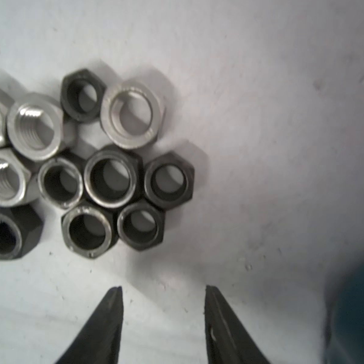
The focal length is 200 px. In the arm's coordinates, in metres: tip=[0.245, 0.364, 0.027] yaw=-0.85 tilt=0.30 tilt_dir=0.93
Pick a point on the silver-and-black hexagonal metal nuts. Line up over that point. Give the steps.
Silver-and-black hexagonal metal nuts: pixel (89, 181)
Where the gripper would land: (169, 286)
Gap right in the picture ≈ -0.032 m
Gap up in the picture ≈ 0.052 m
Picture right, in the arm's axes = (cos(yaw), sin(yaw)) = (cos(-0.85), sin(-0.85)) = (0.660, -0.751)
Picture up, in the arm's axes = (-sin(yaw), cos(yaw)) = (0.751, 0.660)
Move = gap right × picture right + gap up × picture up = -0.032 × (0.660, -0.751) + 0.052 × (0.751, 0.660) = (0.018, 0.058) m
Target = tip + move = (0.245, 0.364) + (0.018, 0.058) = (0.263, 0.422) m
Length of the move = √(0.018² + 0.058²) = 0.061 m
Already lined up (within 0.02 m)? 0.061 ≥ 0.02, so no
